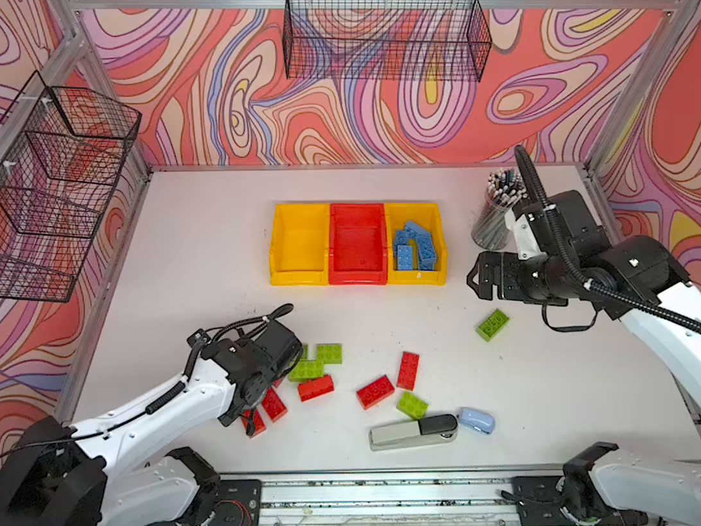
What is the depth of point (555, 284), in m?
0.575
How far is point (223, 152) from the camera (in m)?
1.256
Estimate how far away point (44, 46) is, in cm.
88.8
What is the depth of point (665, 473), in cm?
54.7
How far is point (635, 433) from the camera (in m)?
0.844
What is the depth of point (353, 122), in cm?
119.2
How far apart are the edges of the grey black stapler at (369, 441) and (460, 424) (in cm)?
15.4
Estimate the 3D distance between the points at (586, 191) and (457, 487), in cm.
80.7
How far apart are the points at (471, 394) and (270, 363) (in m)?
0.409
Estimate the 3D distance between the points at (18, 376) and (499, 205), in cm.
93.2
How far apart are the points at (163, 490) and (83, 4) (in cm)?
87.1
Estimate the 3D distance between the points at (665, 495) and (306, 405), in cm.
53.7
